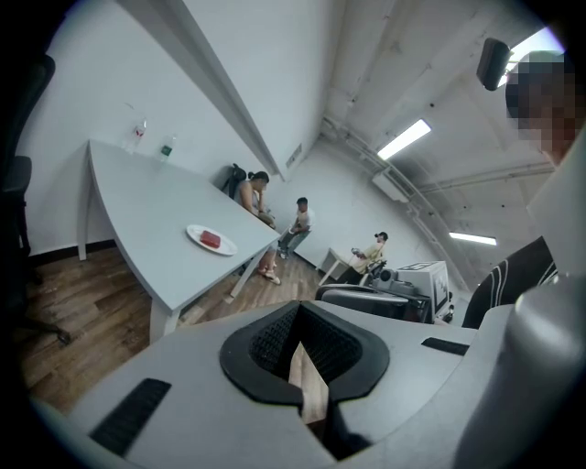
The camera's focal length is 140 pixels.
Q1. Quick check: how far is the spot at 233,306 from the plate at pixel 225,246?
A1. roughly 0.970 m

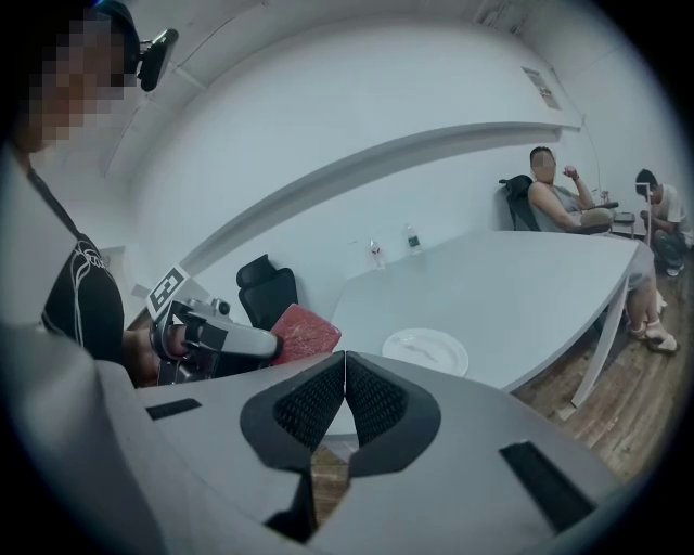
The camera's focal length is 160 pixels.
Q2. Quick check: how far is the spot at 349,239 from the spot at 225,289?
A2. roughly 1.167 m

